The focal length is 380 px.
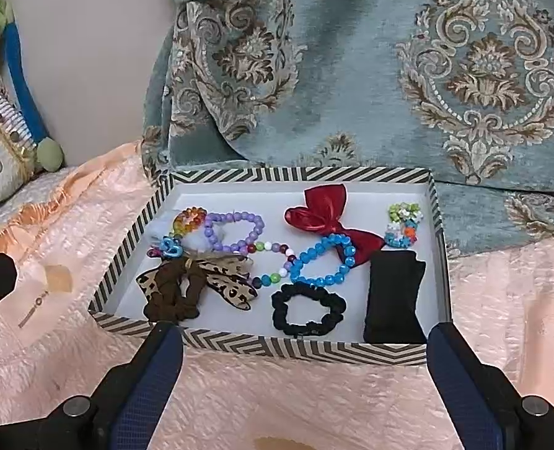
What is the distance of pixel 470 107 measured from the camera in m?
0.385

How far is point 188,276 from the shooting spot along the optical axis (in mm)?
366

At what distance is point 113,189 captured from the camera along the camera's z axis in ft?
1.840

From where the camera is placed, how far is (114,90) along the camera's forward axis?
2.085ft

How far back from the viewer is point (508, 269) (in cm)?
33.3

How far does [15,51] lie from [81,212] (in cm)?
51.3

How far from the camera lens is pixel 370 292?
0.323 meters

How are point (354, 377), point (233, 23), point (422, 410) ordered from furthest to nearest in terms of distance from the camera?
point (233, 23) > point (354, 377) > point (422, 410)

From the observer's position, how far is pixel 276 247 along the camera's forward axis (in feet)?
1.317

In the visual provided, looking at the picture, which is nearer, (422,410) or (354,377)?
(422,410)

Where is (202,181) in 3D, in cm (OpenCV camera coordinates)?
(-9.7, -5.7, 48.9)

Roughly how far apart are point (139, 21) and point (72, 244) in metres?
0.372

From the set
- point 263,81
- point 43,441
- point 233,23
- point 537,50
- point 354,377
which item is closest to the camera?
point 43,441

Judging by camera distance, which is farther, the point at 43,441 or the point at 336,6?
the point at 336,6

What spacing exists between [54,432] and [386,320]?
0.863ft

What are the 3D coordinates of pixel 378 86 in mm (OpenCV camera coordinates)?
(119, -165, 421)

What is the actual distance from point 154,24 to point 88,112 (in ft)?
0.844

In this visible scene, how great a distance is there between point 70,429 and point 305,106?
17.87 inches

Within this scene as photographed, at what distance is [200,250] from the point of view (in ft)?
1.295

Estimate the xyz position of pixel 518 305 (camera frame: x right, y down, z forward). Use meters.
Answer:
(0.224, 0.075, 0.300)

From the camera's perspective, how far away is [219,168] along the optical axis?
0.497 meters

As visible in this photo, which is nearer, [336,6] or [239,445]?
[239,445]

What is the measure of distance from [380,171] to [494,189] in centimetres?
14.4
